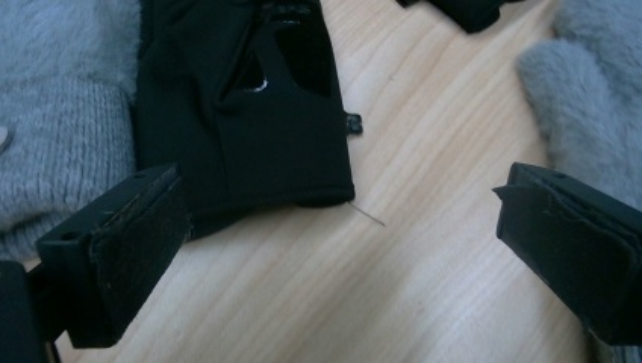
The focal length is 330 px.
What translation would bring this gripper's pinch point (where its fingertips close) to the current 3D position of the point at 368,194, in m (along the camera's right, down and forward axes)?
(0.011, -0.001, 0.035)

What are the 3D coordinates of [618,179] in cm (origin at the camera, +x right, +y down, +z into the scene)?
(13.1, -0.1, 14.2)

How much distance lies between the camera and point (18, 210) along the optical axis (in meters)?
0.12

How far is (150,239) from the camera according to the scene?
7.1cm

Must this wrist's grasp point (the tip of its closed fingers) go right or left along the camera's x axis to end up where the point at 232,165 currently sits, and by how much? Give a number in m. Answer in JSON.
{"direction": "left", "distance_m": 0.046}

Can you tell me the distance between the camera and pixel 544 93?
0.539 ft

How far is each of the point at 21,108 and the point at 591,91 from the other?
25.0 centimetres

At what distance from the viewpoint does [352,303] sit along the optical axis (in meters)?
0.13

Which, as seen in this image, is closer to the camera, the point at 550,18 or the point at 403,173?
the point at 403,173

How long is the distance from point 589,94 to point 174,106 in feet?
0.64

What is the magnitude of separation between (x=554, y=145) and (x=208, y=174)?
0.522 ft

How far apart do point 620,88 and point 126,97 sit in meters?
0.23

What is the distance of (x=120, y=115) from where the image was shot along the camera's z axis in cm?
13.6

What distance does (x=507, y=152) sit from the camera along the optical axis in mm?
159

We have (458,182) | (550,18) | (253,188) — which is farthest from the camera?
(550,18)

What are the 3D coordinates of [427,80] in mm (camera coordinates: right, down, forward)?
(57, -53, 173)

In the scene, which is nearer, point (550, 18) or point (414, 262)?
point (414, 262)

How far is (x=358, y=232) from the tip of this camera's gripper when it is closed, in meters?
0.03

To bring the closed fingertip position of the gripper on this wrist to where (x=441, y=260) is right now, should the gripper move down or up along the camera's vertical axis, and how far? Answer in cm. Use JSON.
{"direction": "down", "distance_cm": 2.7}

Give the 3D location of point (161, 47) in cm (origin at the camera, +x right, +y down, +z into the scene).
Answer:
(-7.7, -6.5, 15.8)

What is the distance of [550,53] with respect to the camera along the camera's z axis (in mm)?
170

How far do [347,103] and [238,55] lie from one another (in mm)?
57

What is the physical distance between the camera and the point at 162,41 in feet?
0.52

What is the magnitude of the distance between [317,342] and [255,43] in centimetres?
13.6

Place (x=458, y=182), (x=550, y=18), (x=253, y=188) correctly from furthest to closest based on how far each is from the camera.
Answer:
(x=550, y=18) → (x=458, y=182) → (x=253, y=188)

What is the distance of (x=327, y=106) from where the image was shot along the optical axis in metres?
0.15

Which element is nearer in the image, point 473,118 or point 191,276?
point 191,276
